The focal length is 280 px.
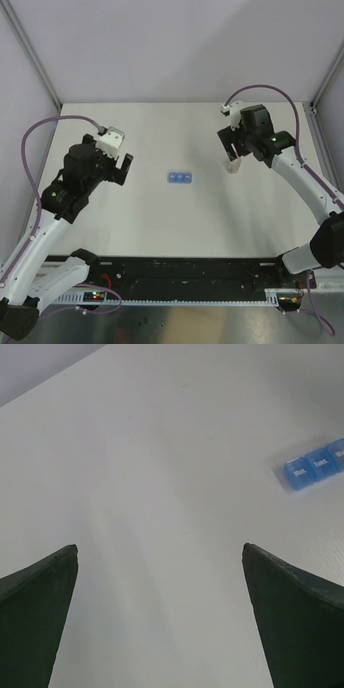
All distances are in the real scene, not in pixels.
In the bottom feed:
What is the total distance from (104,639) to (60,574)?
0.315 metres

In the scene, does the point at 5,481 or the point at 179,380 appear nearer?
the point at 179,380

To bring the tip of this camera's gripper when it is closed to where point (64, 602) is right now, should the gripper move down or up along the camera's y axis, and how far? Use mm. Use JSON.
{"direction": "down", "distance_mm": 22}

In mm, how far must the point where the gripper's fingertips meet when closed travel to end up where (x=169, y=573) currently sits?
259

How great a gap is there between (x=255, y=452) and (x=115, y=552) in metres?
0.257

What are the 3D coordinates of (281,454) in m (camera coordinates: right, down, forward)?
(0.156, -0.088, 0.405)

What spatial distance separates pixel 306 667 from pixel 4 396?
2.223 ft

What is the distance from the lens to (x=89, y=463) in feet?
1.572

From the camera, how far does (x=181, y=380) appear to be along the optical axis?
1.566 ft

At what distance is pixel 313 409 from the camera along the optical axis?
0.410 metres

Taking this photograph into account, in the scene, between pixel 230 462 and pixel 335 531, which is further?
pixel 230 462

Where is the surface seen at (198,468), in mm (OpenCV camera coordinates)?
(40, -72, 429)

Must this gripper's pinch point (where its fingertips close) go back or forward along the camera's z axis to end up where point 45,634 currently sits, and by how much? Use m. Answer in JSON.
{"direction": "back", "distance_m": 0.039}

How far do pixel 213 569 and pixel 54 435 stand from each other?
1.233 feet

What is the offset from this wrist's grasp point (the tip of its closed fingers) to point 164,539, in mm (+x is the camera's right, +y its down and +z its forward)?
(-5, 17, 265)

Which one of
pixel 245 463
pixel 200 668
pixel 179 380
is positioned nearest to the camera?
pixel 200 668

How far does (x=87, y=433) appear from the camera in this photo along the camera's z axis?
0.496 metres

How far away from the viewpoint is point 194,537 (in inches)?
15.95

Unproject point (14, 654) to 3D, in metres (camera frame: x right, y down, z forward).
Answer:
(-0.051, 0.045, 0.088)

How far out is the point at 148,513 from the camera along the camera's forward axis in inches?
16.96

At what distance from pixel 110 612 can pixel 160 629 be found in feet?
0.257

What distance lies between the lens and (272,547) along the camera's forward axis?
37.7 cm

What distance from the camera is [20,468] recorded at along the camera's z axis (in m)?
0.513

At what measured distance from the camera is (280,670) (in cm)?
10.3

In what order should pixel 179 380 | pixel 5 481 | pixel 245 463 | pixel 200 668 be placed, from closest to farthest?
pixel 200 668 < pixel 245 463 < pixel 179 380 < pixel 5 481

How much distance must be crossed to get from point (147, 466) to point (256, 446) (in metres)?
0.170

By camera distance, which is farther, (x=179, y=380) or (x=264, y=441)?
(x=179, y=380)
